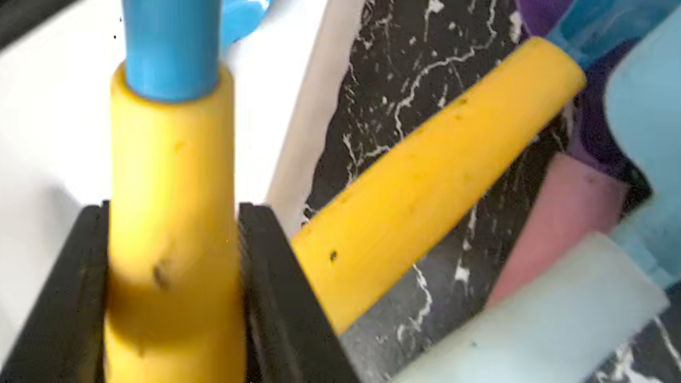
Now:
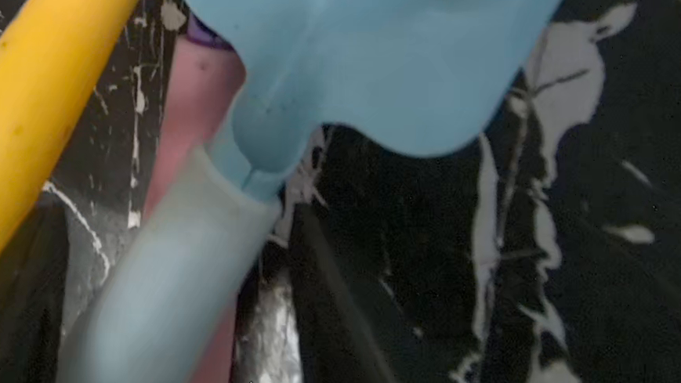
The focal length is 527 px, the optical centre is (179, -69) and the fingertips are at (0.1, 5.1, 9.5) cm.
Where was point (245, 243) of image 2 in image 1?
[645, 312]
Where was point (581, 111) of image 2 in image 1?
out of view
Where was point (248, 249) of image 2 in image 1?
[644, 317]
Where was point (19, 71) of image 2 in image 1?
[470, 138]
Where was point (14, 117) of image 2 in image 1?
[465, 167]
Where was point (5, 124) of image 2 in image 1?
[459, 169]
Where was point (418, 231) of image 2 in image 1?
out of view
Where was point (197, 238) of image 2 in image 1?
[610, 293]
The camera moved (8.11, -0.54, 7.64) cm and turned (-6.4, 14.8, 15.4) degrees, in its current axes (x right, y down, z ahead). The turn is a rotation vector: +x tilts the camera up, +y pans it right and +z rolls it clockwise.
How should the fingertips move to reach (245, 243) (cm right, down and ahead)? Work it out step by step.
Same point in image 1: (645, 312)
Lens distortion: small
Corrected for the turn = (645, 312) rotated by (6.4, -14.8, -15.4) degrees = (483, 86)
Shift in x = 483 − 245 = 238 px
Pixels from centre = 483 − 179 = 304 px
Depth = (focal length × move right − pixels from centre × move ahead) / shift = (527 × 8.11 − 304 × 7.64) / 238 = (4273.97 − 2322.56) / 238 = 1951.41 / 238 = 8.2 cm
Right of the camera ≈ 1.0 cm
Down from the camera ≈ 4.5 cm
Offset = (right, down, depth) − fingertips = (1.0, 4.5, 8.2) − (0.1, 5.1, 9.5) = (0.9, -0.6, -1.3) cm
Between the fingers? maybe
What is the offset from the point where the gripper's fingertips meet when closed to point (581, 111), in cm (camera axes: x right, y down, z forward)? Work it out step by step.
Same point in image 1: out of view, so can't triangulate
Depth ≈ 9.6 cm
Right of the camera ≈ 7.4 cm
Down from the camera ≈ 3.1 cm
Offset = (right, down, depth) − fingertips = (7.4, 3.1, 9.6) − (0.1, 5.1, 9.5) = (7.3, -2.0, 0.1) cm
Between the fingers? no
